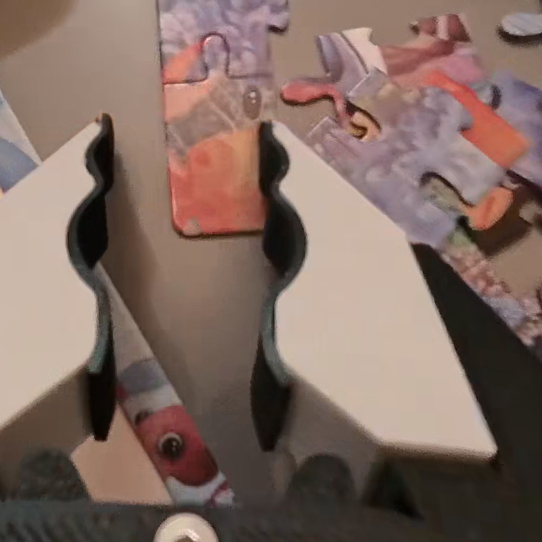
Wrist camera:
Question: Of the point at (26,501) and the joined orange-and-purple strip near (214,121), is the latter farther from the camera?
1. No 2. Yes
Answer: 2.

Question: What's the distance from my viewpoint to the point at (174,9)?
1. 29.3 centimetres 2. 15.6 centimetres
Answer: 2.

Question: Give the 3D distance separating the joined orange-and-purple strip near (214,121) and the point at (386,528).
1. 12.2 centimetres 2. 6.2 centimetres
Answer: 1.

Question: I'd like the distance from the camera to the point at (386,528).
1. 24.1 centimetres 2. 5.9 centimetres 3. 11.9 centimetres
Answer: 2.

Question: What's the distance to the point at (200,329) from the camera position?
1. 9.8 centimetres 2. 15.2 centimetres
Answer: 2.

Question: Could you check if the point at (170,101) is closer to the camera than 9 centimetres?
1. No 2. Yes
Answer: 1.

